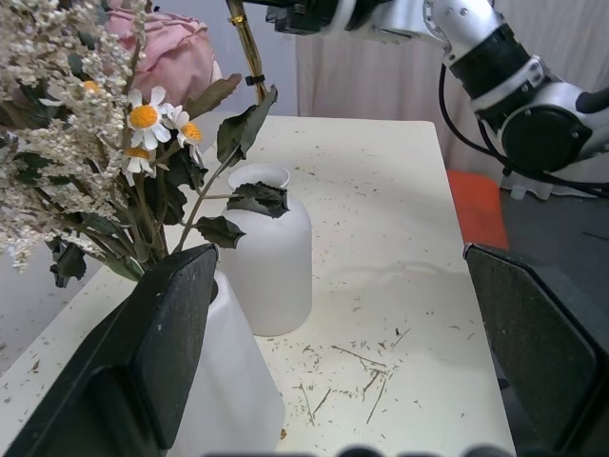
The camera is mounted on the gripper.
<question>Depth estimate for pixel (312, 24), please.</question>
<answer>Around 298mm.</answer>
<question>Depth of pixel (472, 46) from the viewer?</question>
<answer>I'd estimate 293mm.</answer>
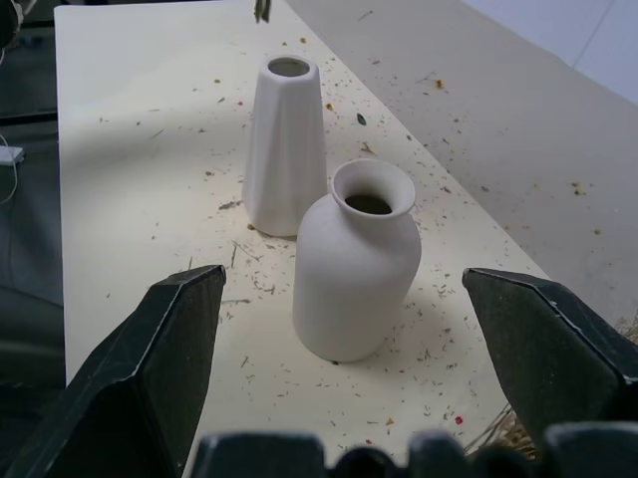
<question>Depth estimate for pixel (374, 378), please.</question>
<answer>Around 282mm.</answer>
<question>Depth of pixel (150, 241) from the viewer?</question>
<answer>I'd estimate 340mm.</answer>
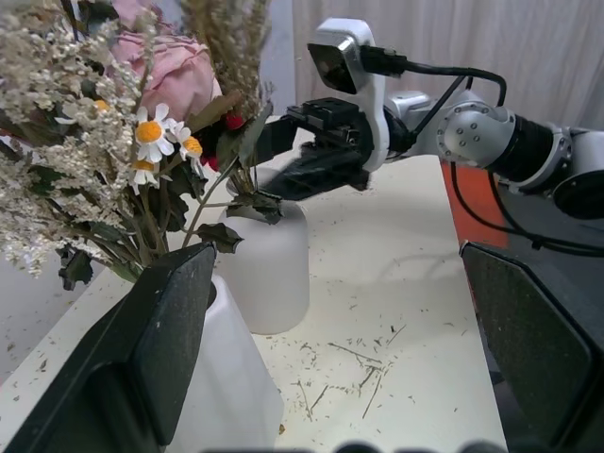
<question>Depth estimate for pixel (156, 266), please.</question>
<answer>Around 81mm.</answer>
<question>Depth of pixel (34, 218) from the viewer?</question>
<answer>I'd estimate 135mm.</answer>
